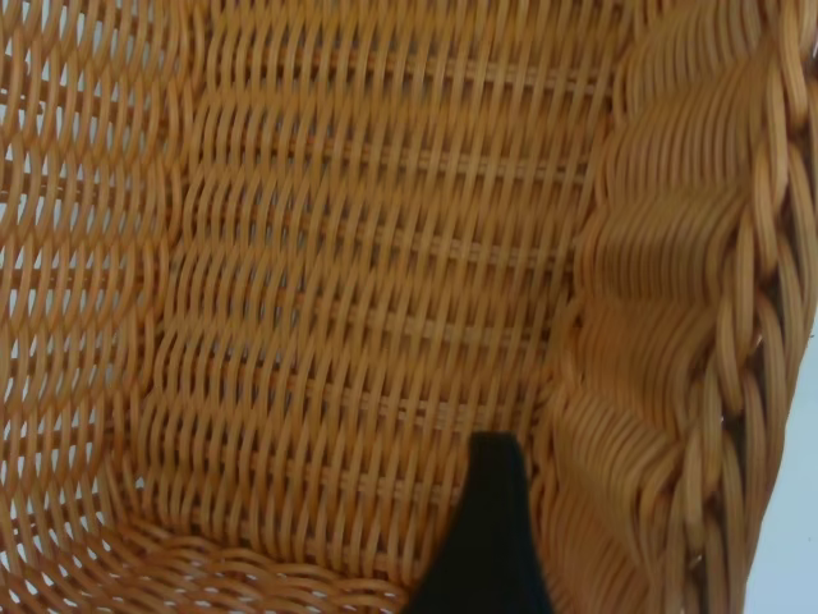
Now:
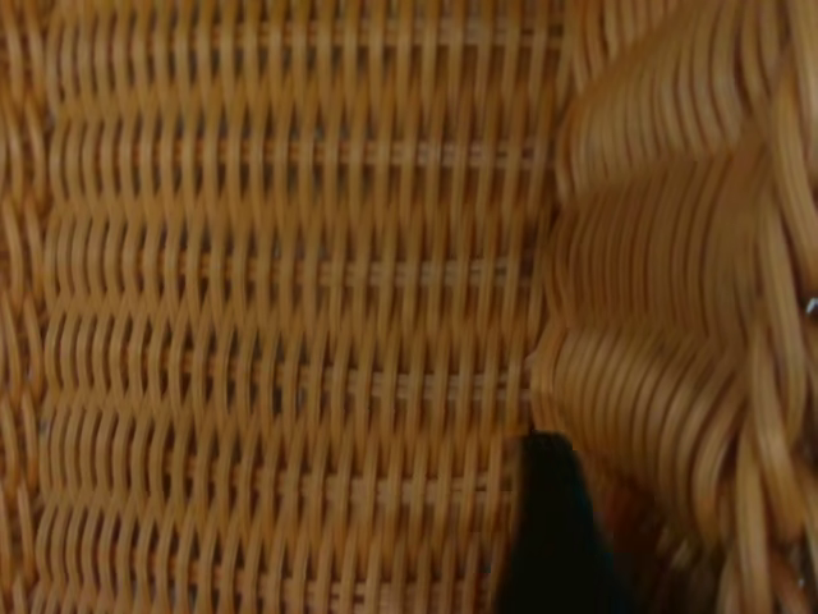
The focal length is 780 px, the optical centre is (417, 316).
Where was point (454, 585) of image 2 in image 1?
[497, 406]
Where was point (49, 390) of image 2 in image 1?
[182, 238]
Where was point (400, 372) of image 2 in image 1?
[474, 241]
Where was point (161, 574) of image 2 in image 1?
[264, 384]
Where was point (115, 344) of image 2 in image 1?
[247, 202]
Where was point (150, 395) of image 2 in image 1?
[271, 244]
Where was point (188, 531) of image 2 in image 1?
[290, 352]
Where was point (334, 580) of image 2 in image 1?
[402, 395]
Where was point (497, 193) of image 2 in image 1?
[564, 111]
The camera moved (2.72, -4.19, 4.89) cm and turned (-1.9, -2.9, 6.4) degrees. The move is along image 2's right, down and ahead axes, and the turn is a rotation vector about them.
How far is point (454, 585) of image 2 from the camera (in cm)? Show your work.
Same point in image 1: (497, 406)
Lens distortion: small
Without the rotation = (497, 406) rotated by (1.9, 2.9, -6.4) degrees = (545, 369)
Shift in y = 369 - 585 = -216 px
Pixels from centre = 369 - 316 = 53 px
Depth = (focal length * move down - pixels from centre * move ahead) / shift = (780 * (-4.19) - 53 * 4.89) / (-216) = (-3268.2 - 259.17) / (-216) = -3527.37 / (-216) = 16.3 cm
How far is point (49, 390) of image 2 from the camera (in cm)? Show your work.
Same point in image 1: (182, 238)
Lens distortion: small
Without the rotation = (182, 238) rotated by (1.9, 2.9, -6.4) degrees = (215, 237)
Shift in x = 215 - 49 = 166 px
Pixels from centre = 215 - 417 = -202 px
Depth = (focal length * move right - pixels from centre * move ahead) / shift = (780 * 2.72 - (-202) * 4.89) / 166 = (2121.6 - (-987.78)) / 166 = 3109.38 / 166 = 18.7 cm
